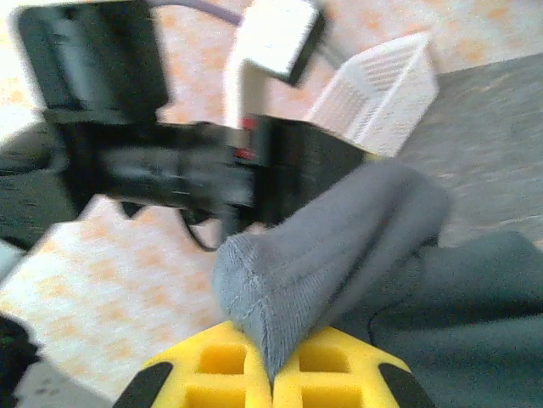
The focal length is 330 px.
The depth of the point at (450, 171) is 47.9 cm.
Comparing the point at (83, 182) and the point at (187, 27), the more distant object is the point at (187, 27).
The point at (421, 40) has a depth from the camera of 54.2 cm.
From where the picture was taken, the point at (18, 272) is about 63.6 cm away.
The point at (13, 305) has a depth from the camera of 64.2 cm.
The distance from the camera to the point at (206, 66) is 68.7 cm.
